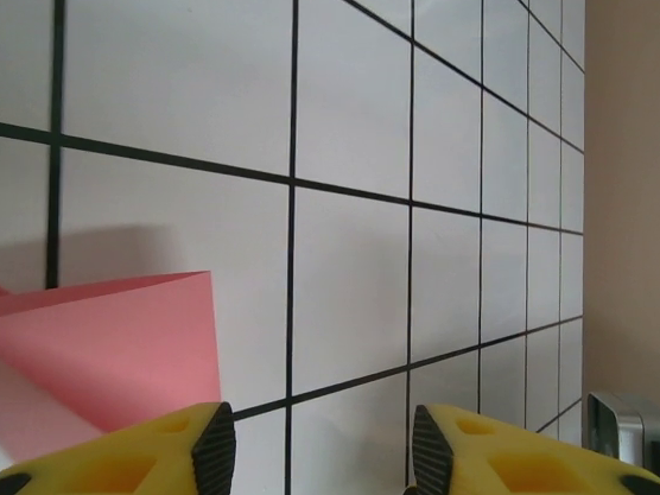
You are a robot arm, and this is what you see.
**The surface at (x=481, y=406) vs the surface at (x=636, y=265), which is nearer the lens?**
the surface at (x=481, y=406)

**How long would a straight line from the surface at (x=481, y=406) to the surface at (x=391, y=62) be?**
25.9 centimetres

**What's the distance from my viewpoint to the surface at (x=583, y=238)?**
58.0 centimetres

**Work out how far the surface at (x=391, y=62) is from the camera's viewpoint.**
27.3 centimetres

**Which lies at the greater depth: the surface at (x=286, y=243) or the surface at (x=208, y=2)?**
the surface at (x=286, y=243)

